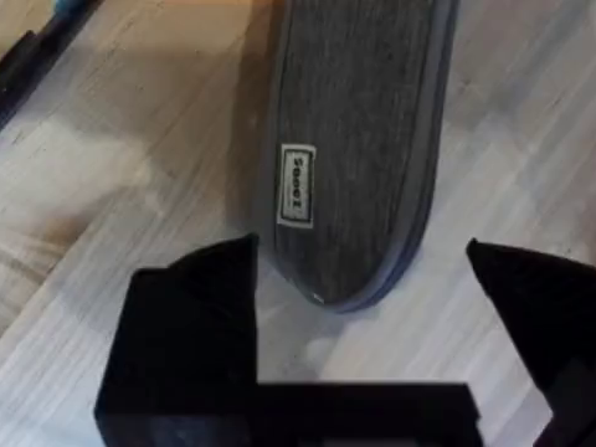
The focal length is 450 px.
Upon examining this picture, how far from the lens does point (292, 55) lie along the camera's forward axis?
0.210 meters

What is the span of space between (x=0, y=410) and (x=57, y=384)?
2.8 cm

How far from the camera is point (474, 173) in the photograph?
0.301 metres

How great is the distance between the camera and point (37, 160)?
20.0 centimetres

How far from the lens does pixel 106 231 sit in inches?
8.48

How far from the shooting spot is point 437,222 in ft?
0.970

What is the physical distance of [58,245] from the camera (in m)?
0.208

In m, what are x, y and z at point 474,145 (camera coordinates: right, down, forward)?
(0.112, -0.049, 0.298)

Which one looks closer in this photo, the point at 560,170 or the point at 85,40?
the point at 85,40

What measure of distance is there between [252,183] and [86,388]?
136 mm

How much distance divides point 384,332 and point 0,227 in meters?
0.222

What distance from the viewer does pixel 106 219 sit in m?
0.215

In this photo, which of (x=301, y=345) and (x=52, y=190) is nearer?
(x=52, y=190)

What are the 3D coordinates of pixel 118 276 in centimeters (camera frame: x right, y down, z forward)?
(-9.0, 2.7, 22.1)

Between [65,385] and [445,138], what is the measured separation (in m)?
0.257

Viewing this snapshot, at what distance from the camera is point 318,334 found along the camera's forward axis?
27.2 cm

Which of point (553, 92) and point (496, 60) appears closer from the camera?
point (496, 60)
